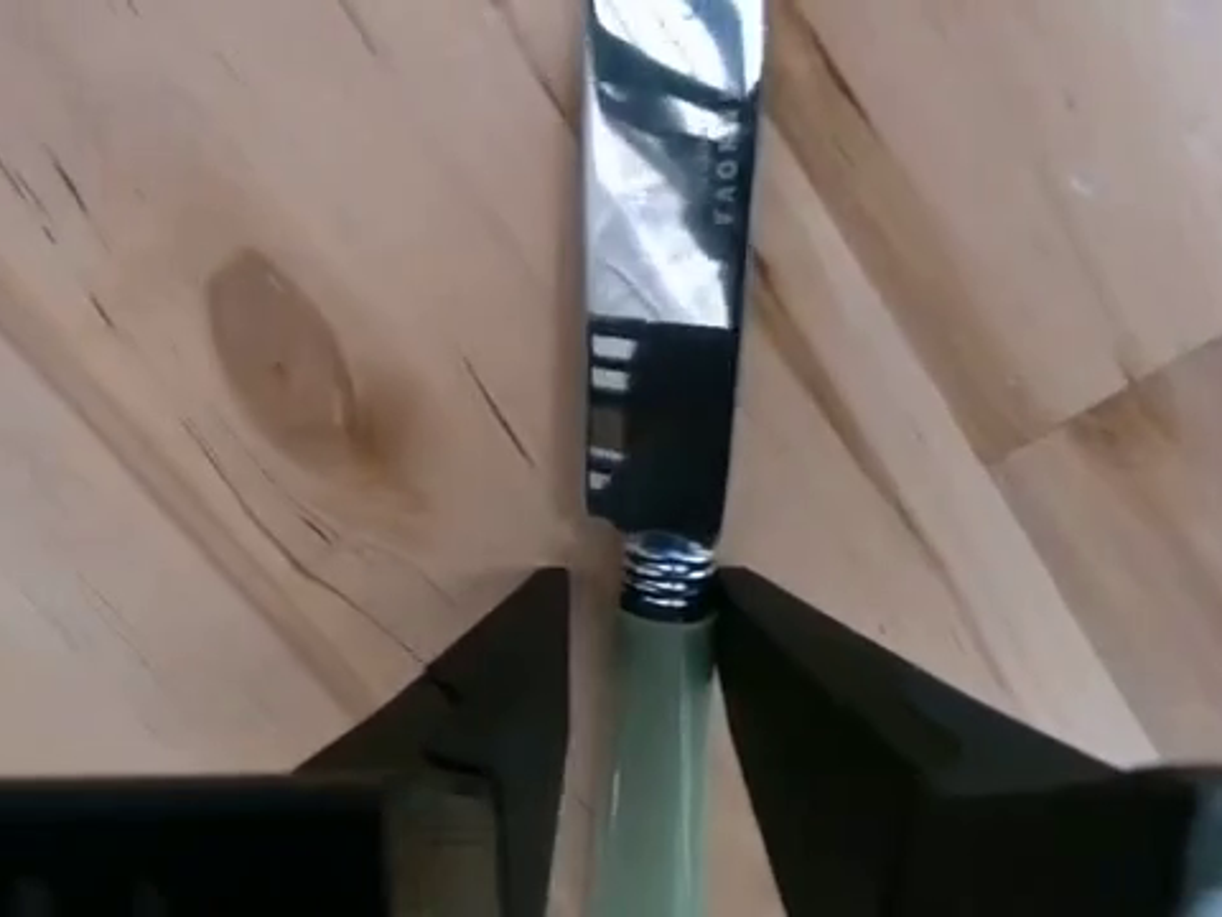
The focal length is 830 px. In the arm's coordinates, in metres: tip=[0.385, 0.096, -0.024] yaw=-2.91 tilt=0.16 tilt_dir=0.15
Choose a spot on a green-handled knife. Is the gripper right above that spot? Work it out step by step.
Green-handled knife: pixel (647, 689)
Where the gripper would land: (659, 599)
Error right in the picture: about 0.001 m
Error up in the picture: about -0.002 m
Picture right, in the arm's axes = (cos(yaw), sin(yaw)) = (cos(-2.91), sin(-2.91)) = (-0.973, -0.230)
Picture up, in the arm's axes = (-sin(yaw), cos(yaw)) = (0.230, -0.973)
Move = error right * picture right + error up * picture up = 0.001 * (-0.973, -0.230) + (-0.002) * (0.230, -0.973) = (-0.001, 0.002) m
Goal = tip + move = (0.385, 0.096) + (-0.001, 0.002) = (0.384, 0.098) m
Distance to move = sqrt((-0.001)^2 + 0.002^2) = 0.002 m
Lined up (within 0.02 m)? 0.002 < 0.02, so yes
